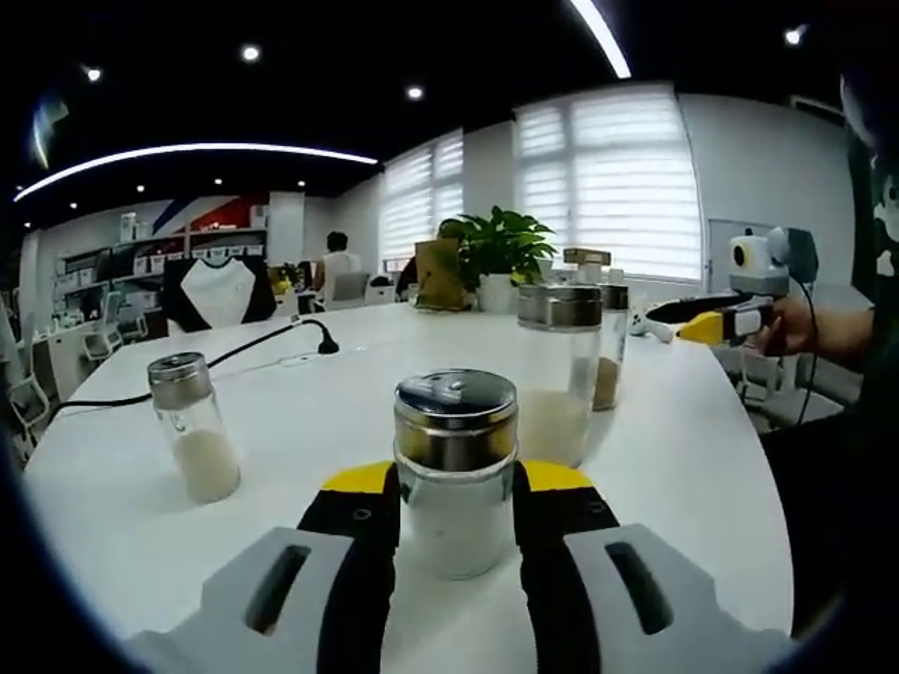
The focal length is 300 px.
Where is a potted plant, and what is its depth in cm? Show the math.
Location: (500, 249)
Endpoints: (460, 273), (543, 236)
Apparent size = √((543 - 460)² + (273 - 236)²) = 91 px
Physical size ≈ 29.9 cm
Depth = focal length × physical size / apparent size = 300 × 29.9 / 91 = 98.6 cm
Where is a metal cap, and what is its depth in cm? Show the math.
Location: (548, 308)
Endpoints: (560, 285), (560, 330)
Apparent size = 330 - 285 = 45 px
Physical size ≈ 2.5 cm
Depth = focal length × physical size / apparent size = 300 × 2.5 / 45 = 16.7 cm
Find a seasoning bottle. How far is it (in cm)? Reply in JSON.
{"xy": [454, 414], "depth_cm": 8.4}
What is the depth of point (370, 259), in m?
4.405
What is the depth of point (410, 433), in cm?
8.6
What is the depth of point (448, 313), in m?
0.956
